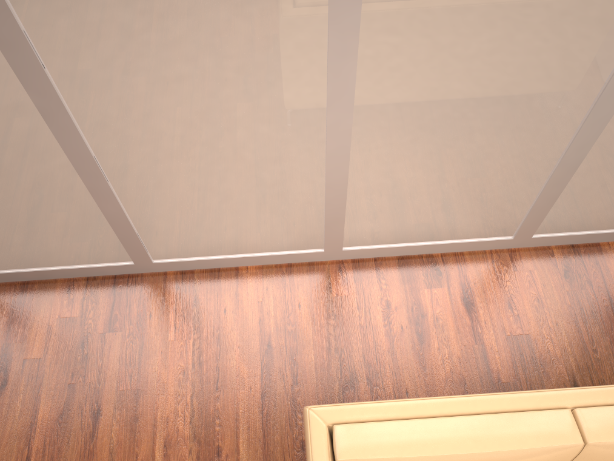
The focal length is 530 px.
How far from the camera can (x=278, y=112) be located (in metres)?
2.02

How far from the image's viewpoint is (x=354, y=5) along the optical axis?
1.67 meters

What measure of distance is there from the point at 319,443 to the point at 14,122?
1566 millimetres

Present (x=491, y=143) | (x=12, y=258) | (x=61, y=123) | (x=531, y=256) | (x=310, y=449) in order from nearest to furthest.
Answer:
(x=310, y=449)
(x=61, y=123)
(x=491, y=143)
(x=12, y=258)
(x=531, y=256)

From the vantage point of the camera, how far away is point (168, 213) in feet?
8.21

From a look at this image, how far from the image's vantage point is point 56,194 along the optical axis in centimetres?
233

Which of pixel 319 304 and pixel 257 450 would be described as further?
pixel 319 304

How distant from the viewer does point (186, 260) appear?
9.39 feet

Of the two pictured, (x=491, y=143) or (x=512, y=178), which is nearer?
(x=491, y=143)

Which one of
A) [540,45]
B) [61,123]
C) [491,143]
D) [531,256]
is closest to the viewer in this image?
[540,45]

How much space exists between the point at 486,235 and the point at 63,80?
6.90ft

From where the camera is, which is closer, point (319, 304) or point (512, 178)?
point (512, 178)

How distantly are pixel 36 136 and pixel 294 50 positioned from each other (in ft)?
3.37

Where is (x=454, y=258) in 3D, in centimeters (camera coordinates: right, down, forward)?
(82, 15, 298)

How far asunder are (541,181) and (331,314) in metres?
1.20

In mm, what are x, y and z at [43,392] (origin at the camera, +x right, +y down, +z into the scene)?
(-1324, 811, 2608)

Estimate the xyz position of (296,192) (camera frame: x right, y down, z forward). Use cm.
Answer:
(-5, -17, 243)

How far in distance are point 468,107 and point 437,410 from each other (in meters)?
1.12

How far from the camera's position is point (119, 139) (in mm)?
2081

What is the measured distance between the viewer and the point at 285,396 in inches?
101

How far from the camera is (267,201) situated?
8.12ft

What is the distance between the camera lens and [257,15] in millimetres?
1684

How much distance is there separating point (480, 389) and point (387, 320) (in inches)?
22.4
